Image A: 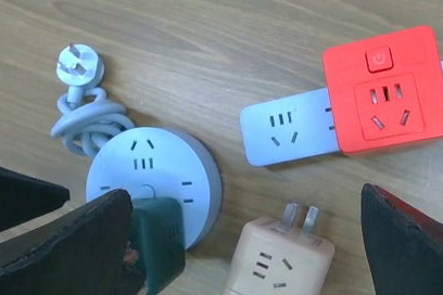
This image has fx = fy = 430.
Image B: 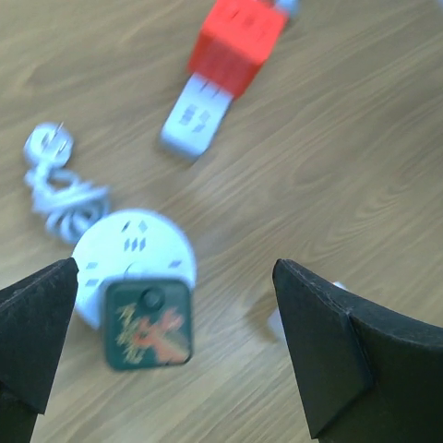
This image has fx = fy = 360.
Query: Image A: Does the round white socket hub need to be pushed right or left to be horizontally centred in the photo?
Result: right
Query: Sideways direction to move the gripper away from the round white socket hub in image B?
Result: right
